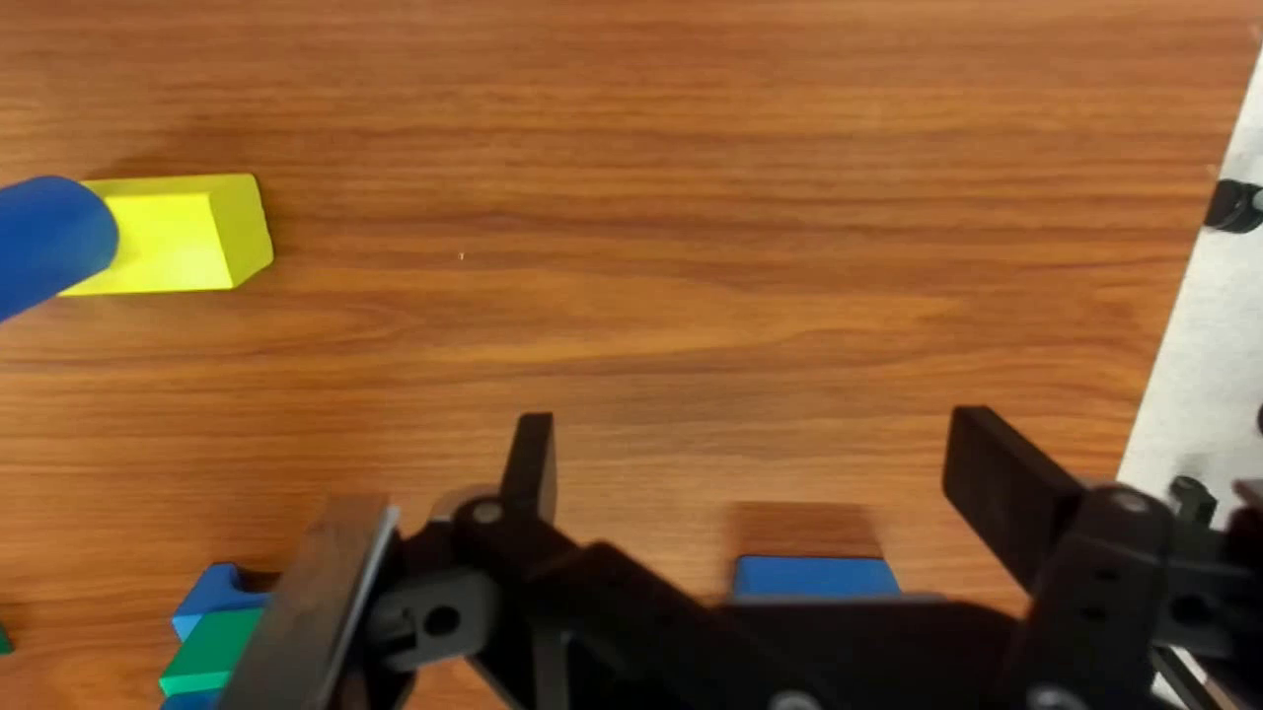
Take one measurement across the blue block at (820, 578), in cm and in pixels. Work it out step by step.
Real size: about 6.3 cm
Edge pixels: (734, 577), (896, 580)
Size in the image = sqrt((896 - 734)^2 + (580 - 577)^2) = 162 px
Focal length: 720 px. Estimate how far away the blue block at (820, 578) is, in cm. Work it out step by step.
Depth = focal length * real size / size in the image = 720 * 6.3 / 162 = 28.0 cm
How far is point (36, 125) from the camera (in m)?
0.230
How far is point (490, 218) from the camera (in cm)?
23.8
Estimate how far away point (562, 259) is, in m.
0.243
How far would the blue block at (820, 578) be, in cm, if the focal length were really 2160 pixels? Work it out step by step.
Depth = focal length * real size / size in the image = 2160 * 6.3 / 162 = 84.0 cm
